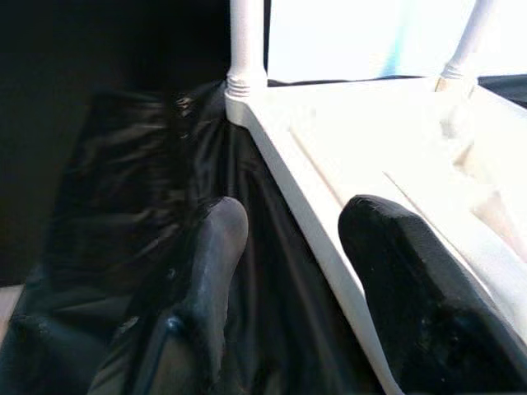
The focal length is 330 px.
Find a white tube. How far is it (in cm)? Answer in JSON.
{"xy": [245, 76], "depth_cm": 36.6}
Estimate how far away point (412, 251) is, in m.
0.065
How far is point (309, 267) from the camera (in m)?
0.237
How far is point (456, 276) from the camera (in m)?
0.060
